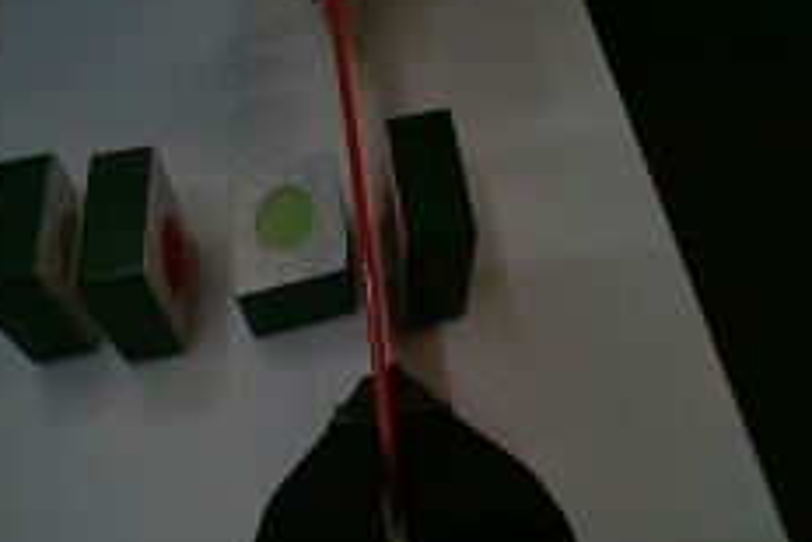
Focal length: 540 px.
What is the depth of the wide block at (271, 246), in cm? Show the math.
Actual span ≈ 3.2 cm
Endpoints: (231, 253), (345, 234)
Span in pixels = √((345 - 231)² + (253 - 234)²) = 116 px
Distance from the camera = focal length · actual span / span in pixels = 540 · 3.2 / 116 = 14.9 cm
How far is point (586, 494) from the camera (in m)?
0.143
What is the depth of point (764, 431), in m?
0.147
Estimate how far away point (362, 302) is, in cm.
17.1
